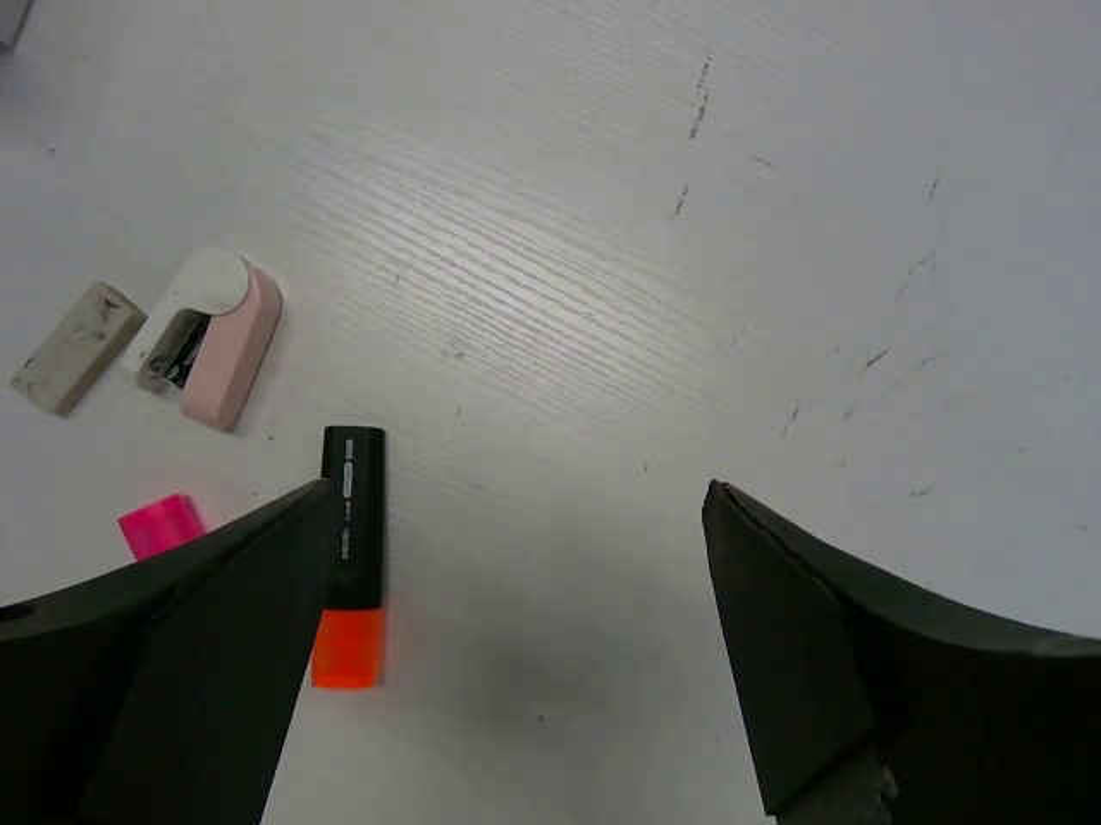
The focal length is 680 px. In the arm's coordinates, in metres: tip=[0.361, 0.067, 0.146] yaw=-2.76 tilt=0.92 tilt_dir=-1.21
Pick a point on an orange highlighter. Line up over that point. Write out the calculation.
Orange highlighter: at (353, 550)
Spot straight below the gripper: (527, 473)
Error right in the image ≈ -0.068 m
Error up in the image ≈ -0.031 m
Image right, in the arm's axes = (cos(yaw), sin(yaw)) = (cos(-2.76), sin(-2.76)) = (-0.928, -0.372)
Image up, in the arm's axes = (-sin(yaw), cos(yaw)) = (0.372, -0.928)
Move = error right × image right + error up × image up = -0.068 × (-0.928, -0.372) + (-0.031) × (0.372, -0.928) = (0.052, 0.054) m
New position = tip + move = (0.361, 0.067) + (0.052, 0.054) = (0.413, 0.121) m
Length of the move = √(0.052² + 0.054²) = 0.075 m
Lined up before the move (within 0.02 m)? 0.075 ≥ 0.02, so no
